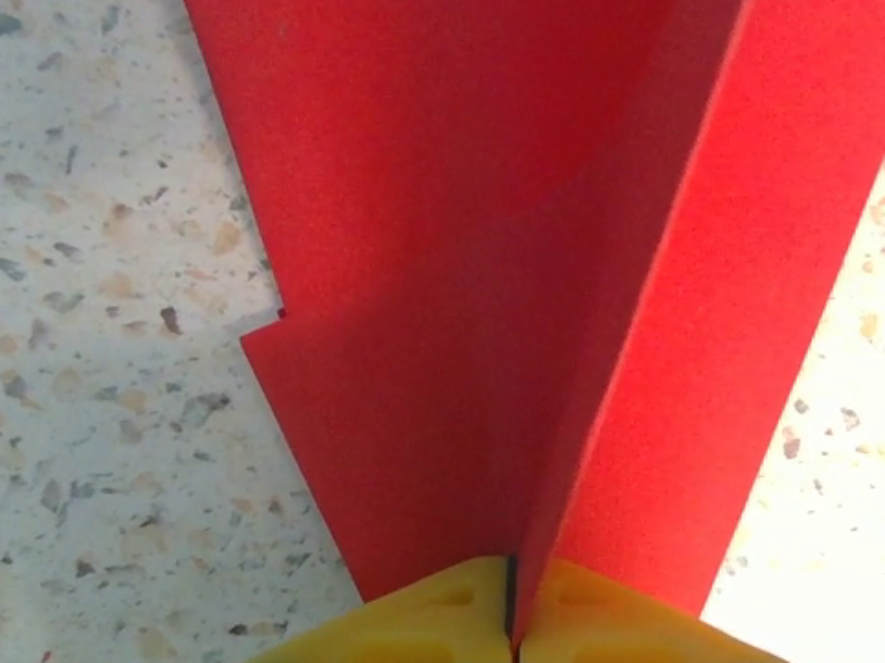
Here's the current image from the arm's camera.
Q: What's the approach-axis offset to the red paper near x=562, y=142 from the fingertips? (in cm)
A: 3.1 centimetres.
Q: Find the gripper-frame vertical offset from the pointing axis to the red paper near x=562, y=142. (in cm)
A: Up by 5.2 centimetres.
